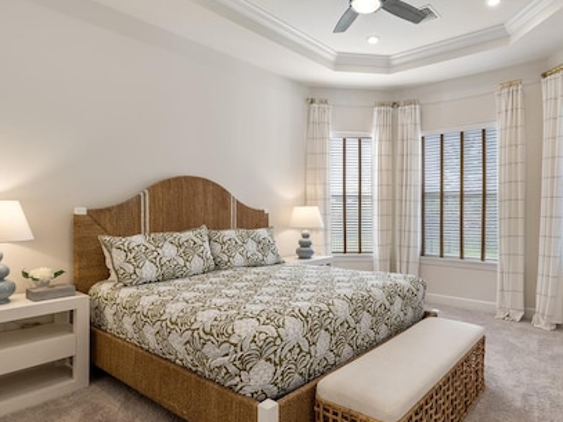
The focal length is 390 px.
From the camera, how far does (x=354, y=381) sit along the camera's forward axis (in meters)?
1.72

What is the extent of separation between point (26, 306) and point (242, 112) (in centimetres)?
273

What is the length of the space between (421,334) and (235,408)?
47.1 inches

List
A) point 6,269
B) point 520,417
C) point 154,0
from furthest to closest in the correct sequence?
point 154,0, point 6,269, point 520,417

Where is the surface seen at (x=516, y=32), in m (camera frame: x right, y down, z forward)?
(2.28, -1.73, 3.46)

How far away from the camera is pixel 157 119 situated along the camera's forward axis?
3726 millimetres

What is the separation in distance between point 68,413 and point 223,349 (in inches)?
53.2

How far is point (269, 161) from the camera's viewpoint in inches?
186

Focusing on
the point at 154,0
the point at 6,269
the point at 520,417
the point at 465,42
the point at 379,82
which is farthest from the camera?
the point at 379,82

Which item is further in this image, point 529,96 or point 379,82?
point 379,82

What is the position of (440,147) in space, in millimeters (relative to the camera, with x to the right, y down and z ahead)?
(2088, -829, 4782)

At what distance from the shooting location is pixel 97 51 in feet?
11.0

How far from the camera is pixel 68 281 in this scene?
3200 mm

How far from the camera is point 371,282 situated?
2644 mm

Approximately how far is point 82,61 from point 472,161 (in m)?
4.11

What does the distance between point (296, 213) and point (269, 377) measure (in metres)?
3.02

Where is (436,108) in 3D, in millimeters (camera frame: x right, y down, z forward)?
(2018, -1322, 4759)

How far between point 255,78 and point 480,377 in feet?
12.3

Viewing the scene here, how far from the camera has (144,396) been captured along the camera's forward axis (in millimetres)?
2603

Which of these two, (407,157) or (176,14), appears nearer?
(176,14)

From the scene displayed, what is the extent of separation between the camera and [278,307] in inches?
80.5

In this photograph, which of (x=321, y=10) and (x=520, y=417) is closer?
(x=520, y=417)

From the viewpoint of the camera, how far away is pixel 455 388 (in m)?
2.02
